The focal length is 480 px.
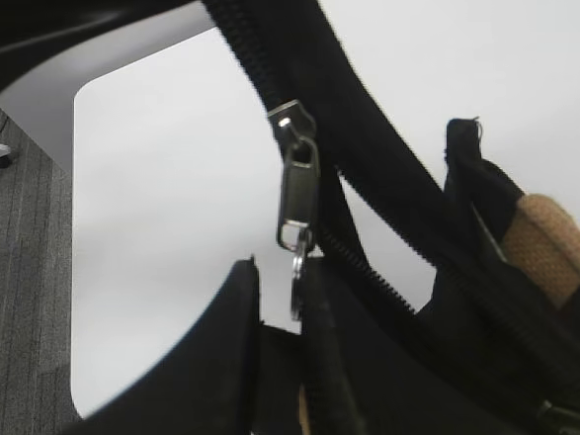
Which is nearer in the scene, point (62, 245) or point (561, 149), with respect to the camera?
point (561, 149)

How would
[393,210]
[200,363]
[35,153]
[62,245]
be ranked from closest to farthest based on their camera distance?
[200,363], [393,210], [62,245], [35,153]

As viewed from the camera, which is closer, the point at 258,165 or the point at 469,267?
the point at 469,267

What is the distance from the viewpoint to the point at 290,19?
0.08 m

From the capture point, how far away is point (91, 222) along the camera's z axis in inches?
16.86

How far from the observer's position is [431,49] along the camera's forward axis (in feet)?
1.34

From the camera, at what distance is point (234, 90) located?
0.46m

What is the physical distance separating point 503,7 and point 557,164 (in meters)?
0.17

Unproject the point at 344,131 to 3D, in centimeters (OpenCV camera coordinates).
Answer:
(1.0, -1.6, 9.2)

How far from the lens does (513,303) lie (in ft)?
0.36

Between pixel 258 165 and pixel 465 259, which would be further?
pixel 258 165

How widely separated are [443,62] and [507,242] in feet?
0.98

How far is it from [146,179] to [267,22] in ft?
1.24

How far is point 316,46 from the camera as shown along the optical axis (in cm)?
8.4

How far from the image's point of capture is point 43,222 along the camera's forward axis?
1465 mm

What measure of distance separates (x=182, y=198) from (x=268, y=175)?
0.08 m

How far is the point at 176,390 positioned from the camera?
6.9 centimetres

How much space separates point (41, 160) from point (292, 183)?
69.79 inches

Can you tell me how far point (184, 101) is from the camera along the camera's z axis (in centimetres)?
47.9

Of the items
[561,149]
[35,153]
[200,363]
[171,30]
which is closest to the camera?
[200,363]

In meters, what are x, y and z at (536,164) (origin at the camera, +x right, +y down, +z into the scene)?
(0.163, -0.035, 0.325)

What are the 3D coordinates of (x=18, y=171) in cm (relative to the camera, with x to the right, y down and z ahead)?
(-92.0, -15.6, 164.3)
